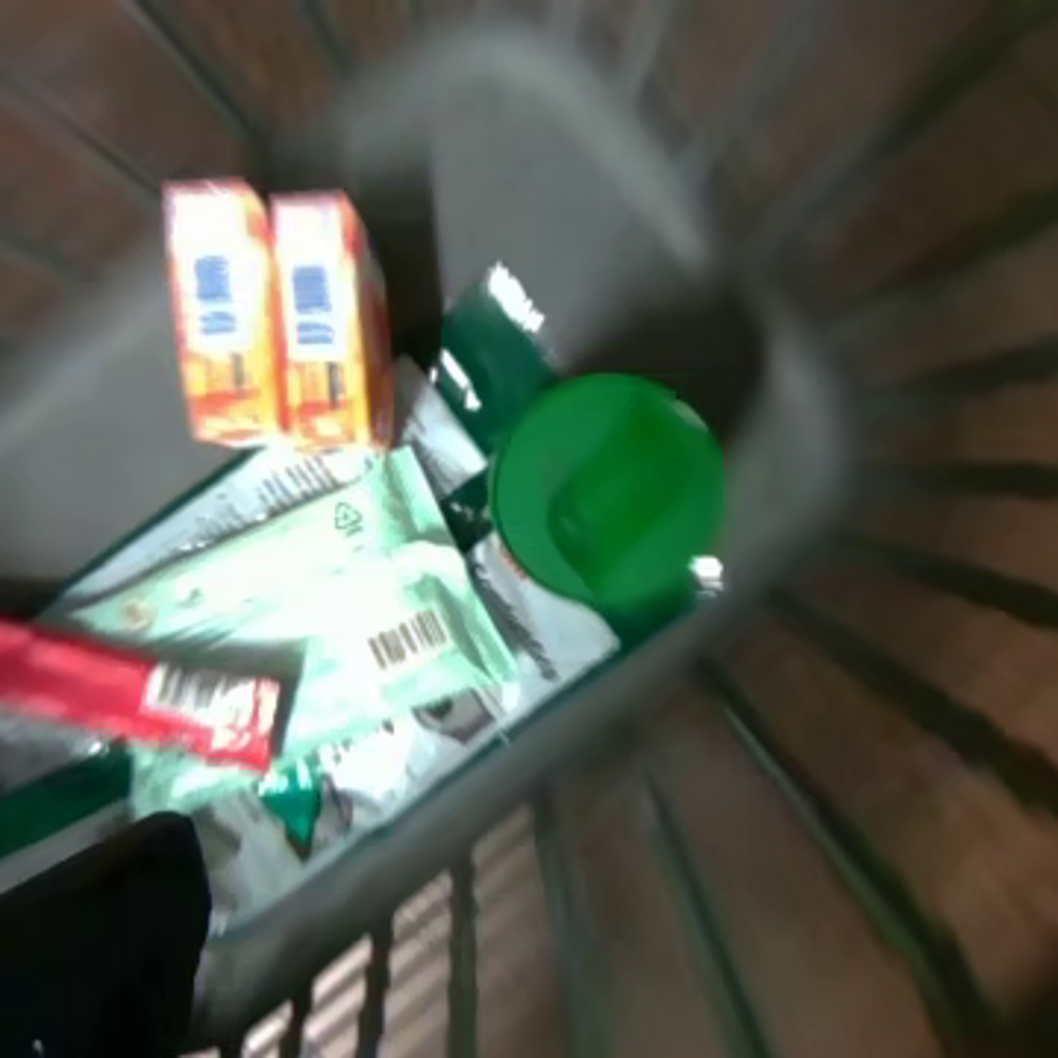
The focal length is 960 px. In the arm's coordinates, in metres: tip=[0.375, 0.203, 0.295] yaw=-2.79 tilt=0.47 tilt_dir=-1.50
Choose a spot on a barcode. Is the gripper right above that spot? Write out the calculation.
Barcode: pixel (409, 642)
Going straight down, the gripper lands at: (531, 612)
Gap right in the picture ≈ -0.043 m
Gap up in the picture ≈ -0.009 m
Picture right, in the arm's axes = (cos(yaw), sin(yaw)) = (cos(-2.79), sin(-2.79)) = (-0.939, -0.344)
Picture up, in the arm's axes = (-sin(yaw), cos(yaw)) = (0.344, -0.939)
Move = gap right × picture right + gap up × picture up = -0.043 × (-0.939, -0.344) + (-0.009) × (0.344, -0.939) = (0.037, 0.023) m
Goal = tip + move = (0.375, 0.203) + (0.037, 0.023) = (0.412, 0.226) m
Distance to move = √(0.037² + 0.023²) = 0.044 m
Lined up (within 0.02 m)? 0.044 ≥ 0.02, so no
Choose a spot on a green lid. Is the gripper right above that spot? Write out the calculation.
Green lid: pixel (606, 480)
Going straight down, the gripper lands at: (531, 612)
Gap right in the picture ≈ 0.019 m
Gap up in the picture ≈ 0.046 m
Picture right, in the arm's axes = (cos(yaw), sin(yaw)) = (cos(-2.79), sin(-2.79)) = (-0.939, -0.344)
Picture up, in the arm's axes = (-sin(yaw), cos(yaw)) = (0.344, -0.939)
Move = gap right × picture right + gap up × picture up = 0.019 × (-0.939, -0.344) + 0.046 × (0.344, -0.939) = (-0.002, -0.050) m
Goal = tip + move = (0.375, 0.203) + (-0.002, -0.050) = (0.373, 0.153) m
Distance to move = √((-0.002)² + (-0.050)²) = 0.050 m
Lined up (within 0.02 m)? 0.050 ≥ 0.02, so no
